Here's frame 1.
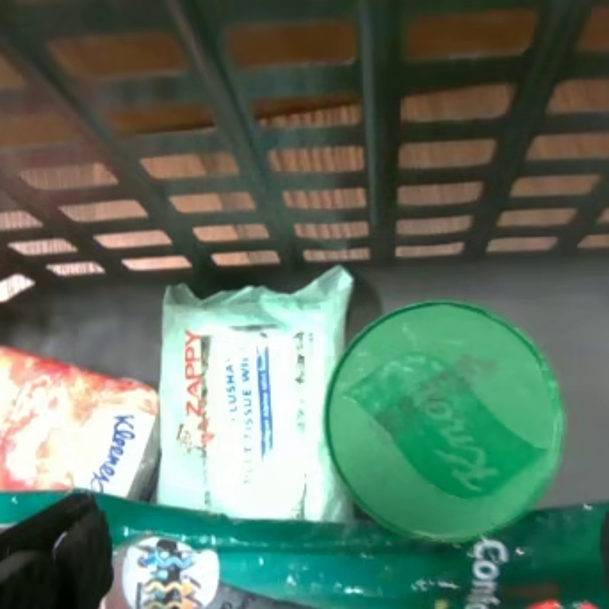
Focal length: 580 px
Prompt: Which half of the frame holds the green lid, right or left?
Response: Right.

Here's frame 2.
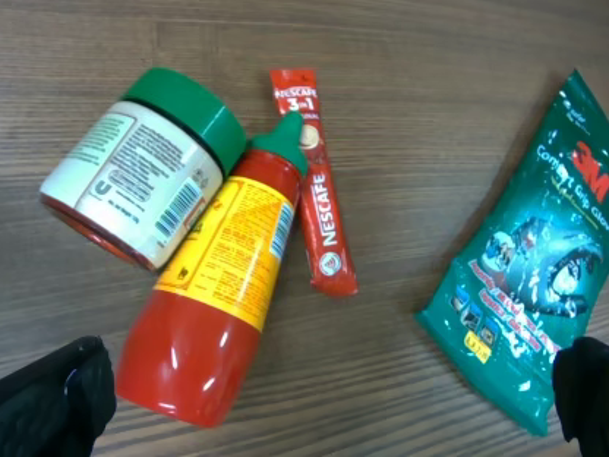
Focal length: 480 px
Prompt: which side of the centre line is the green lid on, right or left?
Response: Left.

